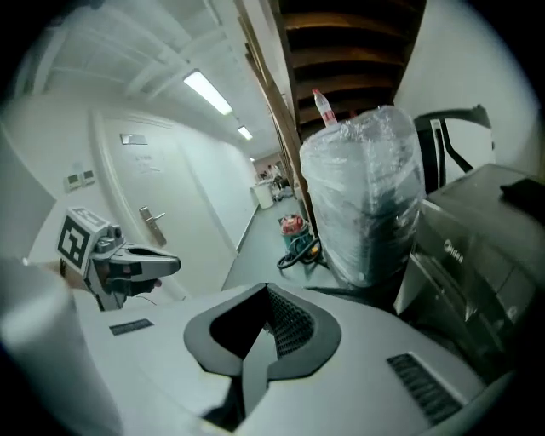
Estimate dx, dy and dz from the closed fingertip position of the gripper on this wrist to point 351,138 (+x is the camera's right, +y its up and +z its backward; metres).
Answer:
(0.306, 0.357, -0.280)

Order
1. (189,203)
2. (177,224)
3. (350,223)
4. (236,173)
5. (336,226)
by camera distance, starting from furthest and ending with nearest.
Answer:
(236,173)
(189,203)
(177,224)
(336,226)
(350,223)

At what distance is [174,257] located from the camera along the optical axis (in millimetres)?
176

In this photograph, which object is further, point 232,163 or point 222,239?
point 232,163

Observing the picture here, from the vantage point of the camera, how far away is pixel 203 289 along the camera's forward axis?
113.0cm

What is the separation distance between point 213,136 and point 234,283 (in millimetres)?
2671

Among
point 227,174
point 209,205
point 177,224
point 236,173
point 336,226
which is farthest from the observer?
point 236,173

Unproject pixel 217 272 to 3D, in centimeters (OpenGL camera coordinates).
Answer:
(-64.6, -64.2, -141.3)

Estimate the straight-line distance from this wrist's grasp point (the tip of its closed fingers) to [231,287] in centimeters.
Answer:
154.7

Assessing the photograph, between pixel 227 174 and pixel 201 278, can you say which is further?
pixel 227 174

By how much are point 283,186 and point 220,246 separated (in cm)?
277.5

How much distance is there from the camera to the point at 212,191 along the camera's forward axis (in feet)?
5.866

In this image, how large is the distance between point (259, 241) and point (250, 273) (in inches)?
28.19

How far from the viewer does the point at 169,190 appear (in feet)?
3.466

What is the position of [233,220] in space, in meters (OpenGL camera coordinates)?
(-0.657, -0.024, -2.188)

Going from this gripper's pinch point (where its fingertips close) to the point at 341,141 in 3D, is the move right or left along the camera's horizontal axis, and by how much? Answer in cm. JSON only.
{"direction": "right", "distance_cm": 28.0}

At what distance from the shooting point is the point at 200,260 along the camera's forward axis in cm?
122.8

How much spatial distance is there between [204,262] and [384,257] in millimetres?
1530

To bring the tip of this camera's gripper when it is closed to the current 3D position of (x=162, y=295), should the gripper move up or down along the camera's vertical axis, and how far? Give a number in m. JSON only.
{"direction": "down", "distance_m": 0.521}

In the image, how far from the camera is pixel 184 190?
1253 mm

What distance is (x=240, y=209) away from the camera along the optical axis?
259.6 centimetres

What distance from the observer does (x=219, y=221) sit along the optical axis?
1.719 m

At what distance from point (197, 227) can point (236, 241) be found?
0.843 m

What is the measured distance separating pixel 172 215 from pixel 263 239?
4.617 feet

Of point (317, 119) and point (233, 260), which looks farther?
point (233, 260)

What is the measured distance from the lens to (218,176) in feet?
6.765

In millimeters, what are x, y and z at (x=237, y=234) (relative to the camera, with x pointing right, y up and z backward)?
(-588, -258, -2154)
